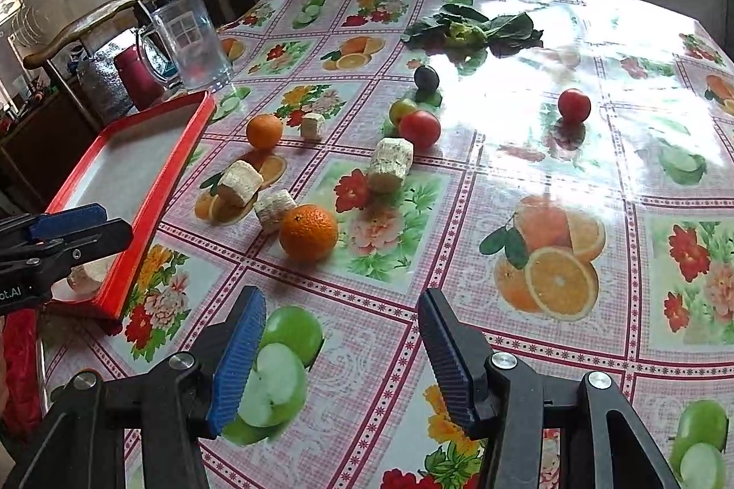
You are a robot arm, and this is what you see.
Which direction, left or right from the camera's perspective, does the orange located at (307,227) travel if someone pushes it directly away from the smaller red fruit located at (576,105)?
left
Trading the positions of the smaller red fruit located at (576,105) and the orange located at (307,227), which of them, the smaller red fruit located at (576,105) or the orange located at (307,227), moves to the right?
the orange
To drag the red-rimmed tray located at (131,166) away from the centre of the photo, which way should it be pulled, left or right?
left
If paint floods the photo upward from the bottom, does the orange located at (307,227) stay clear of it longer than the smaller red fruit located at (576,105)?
no
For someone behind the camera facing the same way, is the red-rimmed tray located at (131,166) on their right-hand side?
no
